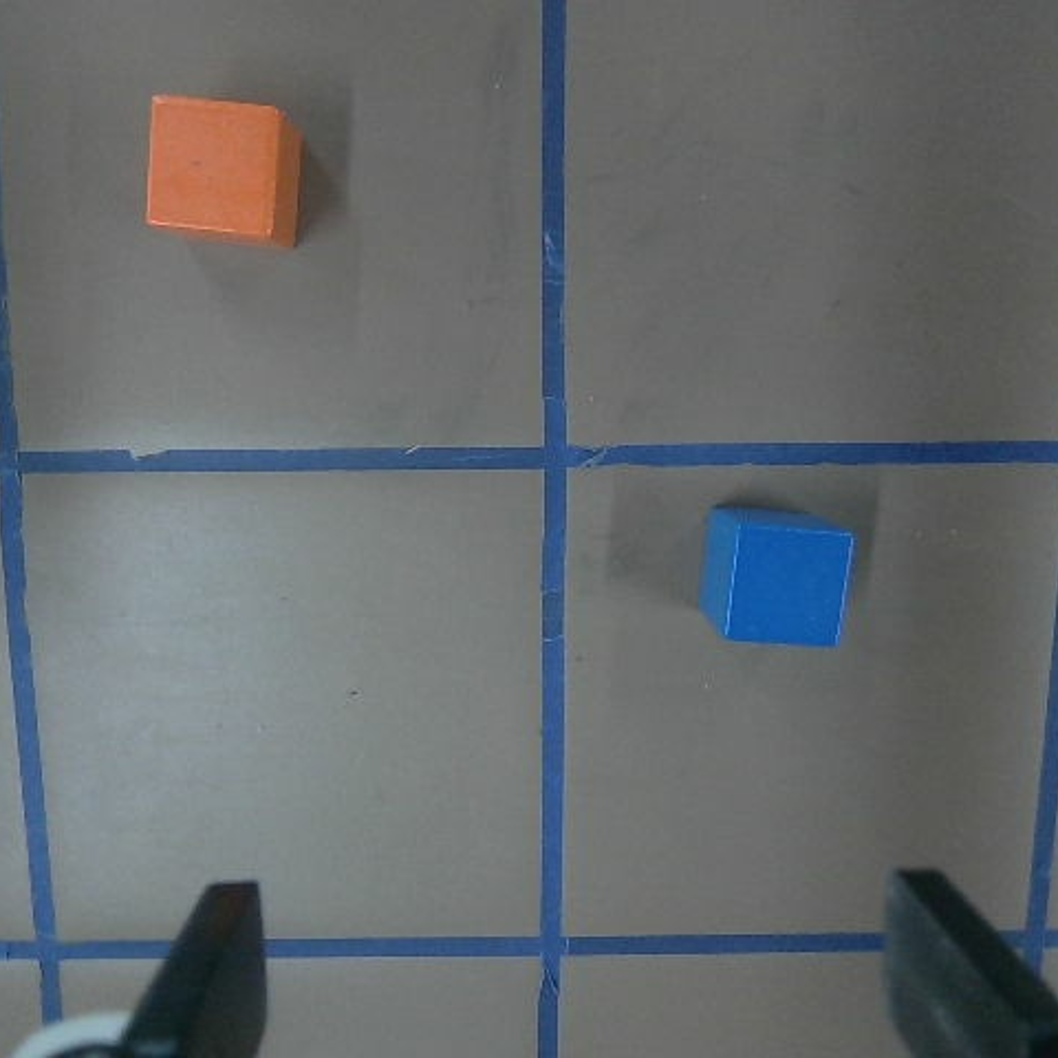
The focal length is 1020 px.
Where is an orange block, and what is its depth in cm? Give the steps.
Position in the image: (225, 159)
Edge pixels: (218, 238), (230, 102)
Size in pixels = √((230 - 218)² + (238 - 102)²) = 137 px
True size ≈ 5.1 cm
Distance from the camera = focal length × true size / size in pixels = 1020 × 5.1 / 137 = 38.0 cm
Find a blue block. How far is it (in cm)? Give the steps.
Position in the image: (779, 567)
Edge pixels: (706, 570), (848, 586)
Size in pixels = √((848 - 706)² + (586 - 570)²) = 143 px
True size ≈ 6.0 cm
Distance from the camera = focal length × true size / size in pixels = 1020 × 6.0 / 143 = 42.8 cm
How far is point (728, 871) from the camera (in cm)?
49.4
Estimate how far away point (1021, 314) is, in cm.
45.2
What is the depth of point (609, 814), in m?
0.488
